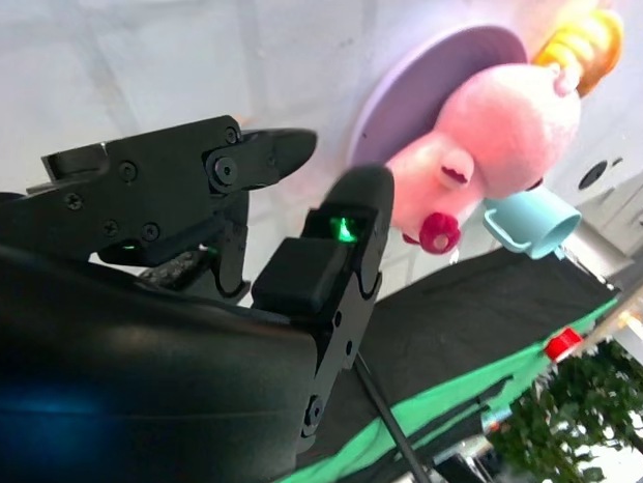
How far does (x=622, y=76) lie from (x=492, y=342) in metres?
0.570

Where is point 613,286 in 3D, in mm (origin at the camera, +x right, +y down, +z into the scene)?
(711, 110, 972)

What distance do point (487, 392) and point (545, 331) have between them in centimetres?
23.1

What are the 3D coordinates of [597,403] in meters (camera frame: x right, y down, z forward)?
(1.971, 1.156, 2.837)

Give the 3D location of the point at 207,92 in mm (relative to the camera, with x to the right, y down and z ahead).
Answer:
(-73, -96, 263)

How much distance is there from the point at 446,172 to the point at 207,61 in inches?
7.44

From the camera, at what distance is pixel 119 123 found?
248 mm

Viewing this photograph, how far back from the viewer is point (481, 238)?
0.610m

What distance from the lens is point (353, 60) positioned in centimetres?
30.5

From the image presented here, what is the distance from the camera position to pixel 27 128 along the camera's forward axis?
223mm

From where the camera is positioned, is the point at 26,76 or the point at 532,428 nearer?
the point at 26,76

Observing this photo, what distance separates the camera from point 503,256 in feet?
3.198

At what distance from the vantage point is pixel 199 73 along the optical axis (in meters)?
0.252

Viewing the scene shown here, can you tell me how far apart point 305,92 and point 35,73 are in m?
0.166

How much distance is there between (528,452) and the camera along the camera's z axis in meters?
2.951

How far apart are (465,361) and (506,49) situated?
0.671m

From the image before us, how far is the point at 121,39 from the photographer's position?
0.219 metres

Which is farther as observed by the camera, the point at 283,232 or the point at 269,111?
the point at 283,232

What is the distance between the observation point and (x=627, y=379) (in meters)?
2.759

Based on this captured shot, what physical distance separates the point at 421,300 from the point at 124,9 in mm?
805

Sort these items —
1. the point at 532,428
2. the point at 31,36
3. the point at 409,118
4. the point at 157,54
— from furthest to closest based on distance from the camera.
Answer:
1. the point at 532,428
2. the point at 409,118
3. the point at 157,54
4. the point at 31,36

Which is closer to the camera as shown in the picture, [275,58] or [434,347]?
[275,58]

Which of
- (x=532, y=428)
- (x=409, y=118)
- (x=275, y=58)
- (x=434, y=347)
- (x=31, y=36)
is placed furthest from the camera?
(x=532, y=428)
